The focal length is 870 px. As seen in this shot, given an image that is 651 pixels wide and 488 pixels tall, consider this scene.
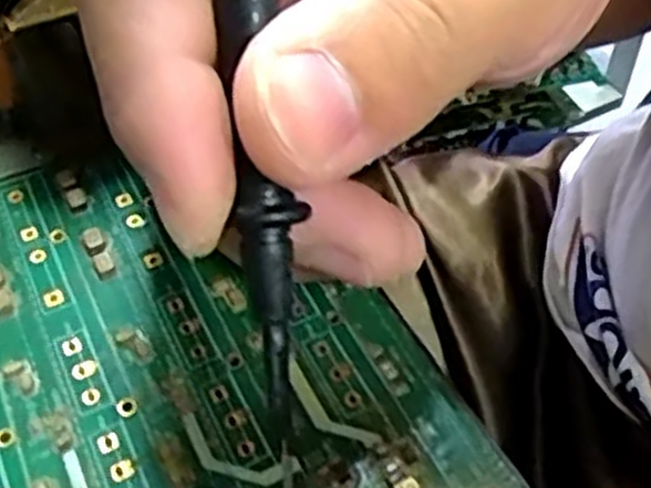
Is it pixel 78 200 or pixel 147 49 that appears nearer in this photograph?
pixel 147 49

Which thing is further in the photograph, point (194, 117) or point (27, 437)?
point (27, 437)

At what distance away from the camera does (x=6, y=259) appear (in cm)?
16.2

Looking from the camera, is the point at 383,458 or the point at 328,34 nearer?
the point at 328,34

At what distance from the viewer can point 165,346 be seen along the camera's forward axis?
15.0 centimetres

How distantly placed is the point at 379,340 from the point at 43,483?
2.28 inches

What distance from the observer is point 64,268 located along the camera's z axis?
16.1cm

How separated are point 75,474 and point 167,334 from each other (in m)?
0.03

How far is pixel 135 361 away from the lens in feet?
0.49

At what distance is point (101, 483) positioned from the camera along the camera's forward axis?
0.441 ft

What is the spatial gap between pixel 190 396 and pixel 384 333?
34 mm

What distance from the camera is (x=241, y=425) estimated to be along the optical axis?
140 mm

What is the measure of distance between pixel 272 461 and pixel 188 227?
4.3cm

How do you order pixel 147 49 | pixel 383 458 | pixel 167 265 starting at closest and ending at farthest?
1. pixel 147 49
2. pixel 383 458
3. pixel 167 265

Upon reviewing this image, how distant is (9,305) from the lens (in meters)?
0.15

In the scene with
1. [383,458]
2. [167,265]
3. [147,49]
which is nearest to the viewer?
[147,49]

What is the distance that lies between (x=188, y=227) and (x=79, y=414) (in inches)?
1.82

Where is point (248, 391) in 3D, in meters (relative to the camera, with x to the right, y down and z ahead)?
(-0.013, 0.024, 0.144)

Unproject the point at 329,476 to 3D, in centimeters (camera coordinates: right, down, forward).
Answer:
(0.1, 3.5, 13.4)

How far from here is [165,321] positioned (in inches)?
6.03

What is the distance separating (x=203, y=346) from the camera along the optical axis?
0.15 m

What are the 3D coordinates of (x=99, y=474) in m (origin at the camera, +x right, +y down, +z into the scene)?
(-0.035, 0.035, 0.135)

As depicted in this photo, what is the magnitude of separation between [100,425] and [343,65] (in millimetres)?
71
